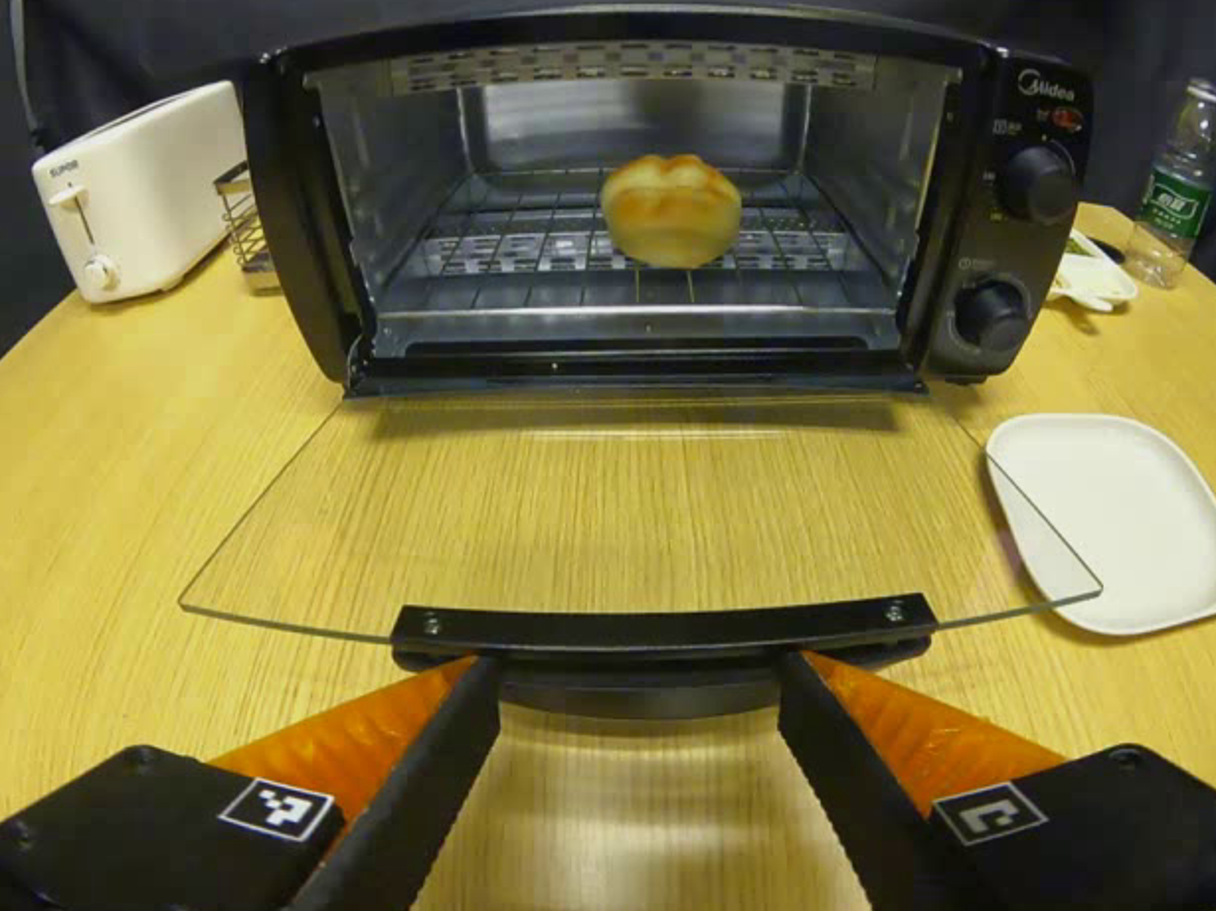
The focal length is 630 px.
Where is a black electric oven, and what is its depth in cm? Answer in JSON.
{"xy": [892, 137], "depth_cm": 24.4}
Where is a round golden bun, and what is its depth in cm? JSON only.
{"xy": [665, 196], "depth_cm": 26.7}
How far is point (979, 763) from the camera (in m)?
0.081
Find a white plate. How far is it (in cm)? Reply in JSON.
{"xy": [1104, 493], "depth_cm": 23.3}
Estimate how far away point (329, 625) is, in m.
0.192
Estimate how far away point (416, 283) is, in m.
0.282
